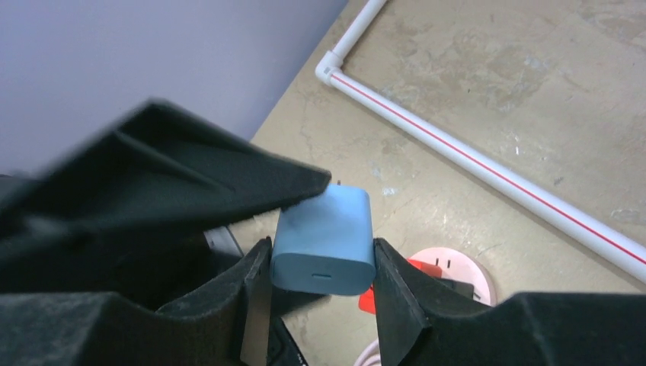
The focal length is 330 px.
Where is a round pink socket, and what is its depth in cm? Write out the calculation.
Position in the image: (463, 270)
Opposite edges: (426, 249), (495, 293)
Size in pixels = √((495 − 426)² + (293 − 249)²) = 82 px
True size ≈ 8.1 cm
Depth = focal length × true size / size in pixels = 330 × 8.1 / 82 = 32.6 cm
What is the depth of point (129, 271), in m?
0.142
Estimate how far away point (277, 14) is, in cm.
58.6
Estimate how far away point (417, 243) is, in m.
0.404
